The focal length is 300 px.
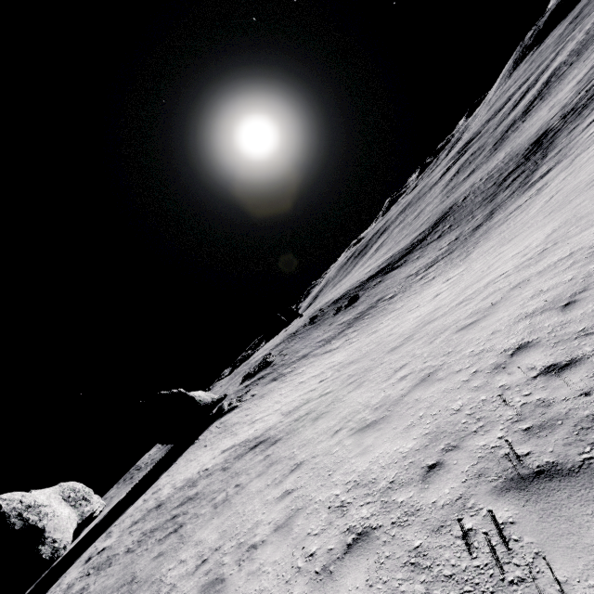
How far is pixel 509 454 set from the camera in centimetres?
362

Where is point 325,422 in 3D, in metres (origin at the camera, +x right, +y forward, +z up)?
(0.91, 9.53, -4.04)

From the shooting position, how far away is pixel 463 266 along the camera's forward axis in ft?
68.1

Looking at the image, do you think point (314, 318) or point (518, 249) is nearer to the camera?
point (518, 249)

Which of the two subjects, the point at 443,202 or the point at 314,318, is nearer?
the point at 314,318

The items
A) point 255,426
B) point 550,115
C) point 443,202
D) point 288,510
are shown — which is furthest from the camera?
point 443,202

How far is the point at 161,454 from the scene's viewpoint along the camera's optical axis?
3150 centimetres

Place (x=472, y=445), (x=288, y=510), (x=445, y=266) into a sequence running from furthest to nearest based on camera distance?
(x=445, y=266), (x=288, y=510), (x=472, y=445)

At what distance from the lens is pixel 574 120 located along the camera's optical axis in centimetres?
2866

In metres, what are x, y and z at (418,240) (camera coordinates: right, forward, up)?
(18.36, 45.03, 8.51)

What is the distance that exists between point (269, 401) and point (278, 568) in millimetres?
17915

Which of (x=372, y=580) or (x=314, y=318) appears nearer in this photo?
(x=372, y=580)

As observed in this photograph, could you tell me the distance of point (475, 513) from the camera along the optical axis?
3236mm

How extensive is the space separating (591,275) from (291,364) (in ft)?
88.4

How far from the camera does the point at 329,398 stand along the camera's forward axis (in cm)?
1211

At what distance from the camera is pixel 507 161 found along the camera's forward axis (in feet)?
126

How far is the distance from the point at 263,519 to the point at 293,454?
2.53 m

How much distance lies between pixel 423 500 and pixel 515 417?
1.69 meters

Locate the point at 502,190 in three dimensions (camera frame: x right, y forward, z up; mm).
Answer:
(22009, 31797, 11377)

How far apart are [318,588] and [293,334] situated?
44273 mm

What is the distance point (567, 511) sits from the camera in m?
2.70

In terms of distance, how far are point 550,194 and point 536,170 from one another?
37.5 feet

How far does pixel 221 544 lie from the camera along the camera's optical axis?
682 centimetres
